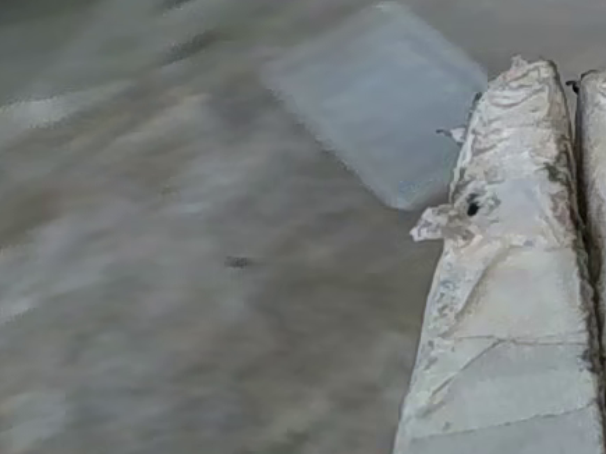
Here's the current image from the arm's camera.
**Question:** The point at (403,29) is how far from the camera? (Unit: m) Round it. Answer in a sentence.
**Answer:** Judging by eye, the point at (403,29) is 1.04 m from the camera.

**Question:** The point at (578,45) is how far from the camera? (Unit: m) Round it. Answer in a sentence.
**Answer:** Judging by eye, the point at (578,45) is 0.97 m from the camera.

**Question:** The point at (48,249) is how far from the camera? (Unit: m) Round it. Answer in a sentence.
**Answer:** Judging by eye, the point at (48,249) is 0.96 m from the camera.

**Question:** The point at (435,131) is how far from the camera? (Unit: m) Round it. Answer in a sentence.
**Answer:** Judging by eye, the point at (435,131) is 0.93 m from the camera.

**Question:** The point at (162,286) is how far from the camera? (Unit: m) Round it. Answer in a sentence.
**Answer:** Judging by eye, the point at (162,286) is 0.90 m from the camera.

